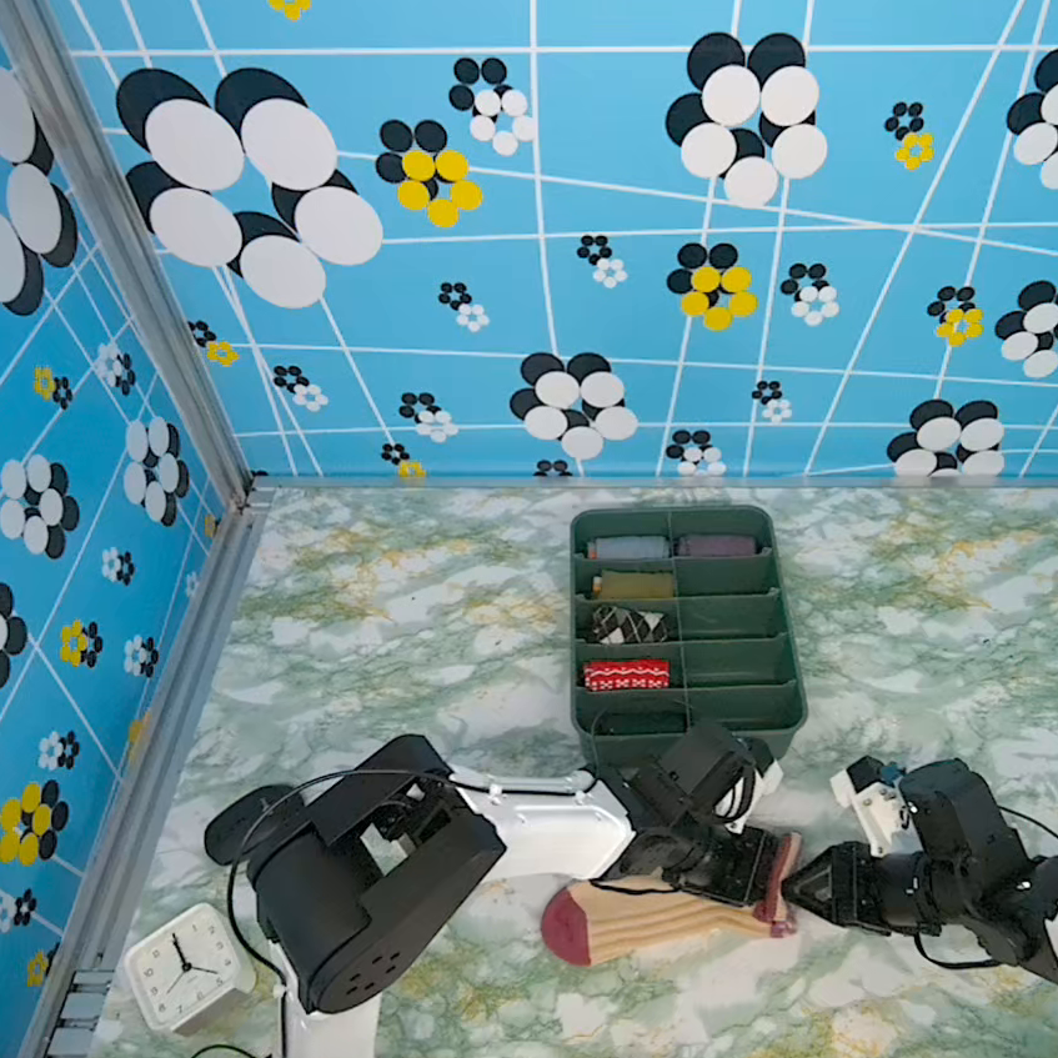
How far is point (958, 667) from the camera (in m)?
1.043
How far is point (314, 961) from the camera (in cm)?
47.3
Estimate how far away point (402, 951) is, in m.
0.494
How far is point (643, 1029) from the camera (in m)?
0.809
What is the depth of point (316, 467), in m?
1.254
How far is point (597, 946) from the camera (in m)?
0.848
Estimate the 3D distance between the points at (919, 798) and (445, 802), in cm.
38.1
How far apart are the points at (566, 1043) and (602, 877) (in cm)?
23.0
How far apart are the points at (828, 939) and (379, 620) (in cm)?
60.2
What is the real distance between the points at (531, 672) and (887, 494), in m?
0.536
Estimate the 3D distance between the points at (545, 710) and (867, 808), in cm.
36.8
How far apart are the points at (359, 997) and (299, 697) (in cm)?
57.7
